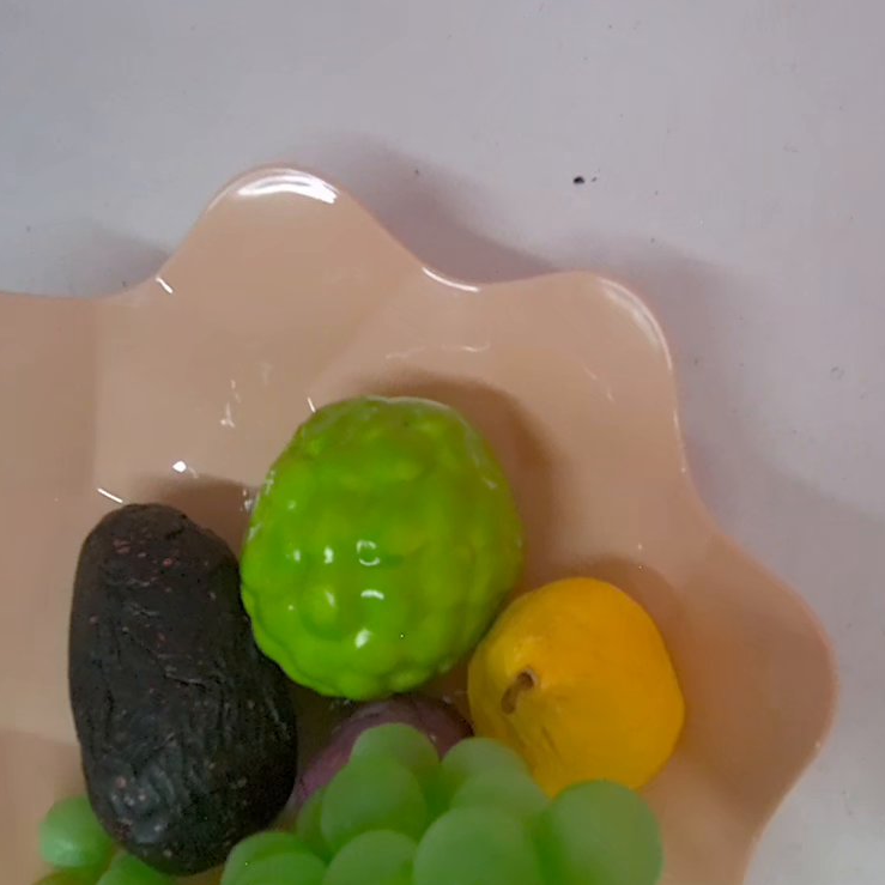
Would panning the wrist camera slightly left bring the avocado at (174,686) nearer the image centre?
yes
To keep the bumpy green ball from colliding with the avocado, which sideways direction in the image should it not be moved, left or right?
left
A vertical partition drawn in the image halfway between the bumpy green ball and the yellow fruit at (573,691) splits the picture in two. Which part holds the yellow fruit at (573,691): right or left?
right
